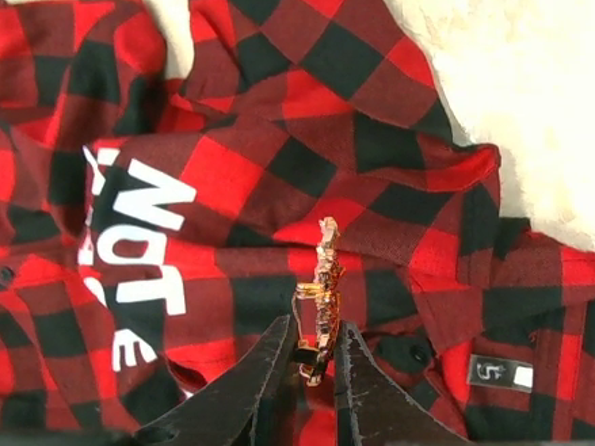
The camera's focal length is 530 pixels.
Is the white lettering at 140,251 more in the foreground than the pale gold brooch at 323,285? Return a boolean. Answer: False
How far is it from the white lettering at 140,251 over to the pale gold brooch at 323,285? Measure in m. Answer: About 0.179 metres.
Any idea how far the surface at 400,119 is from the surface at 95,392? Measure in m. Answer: About 0.322 metres.
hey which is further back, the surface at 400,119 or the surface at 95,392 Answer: The surface at 95,392.
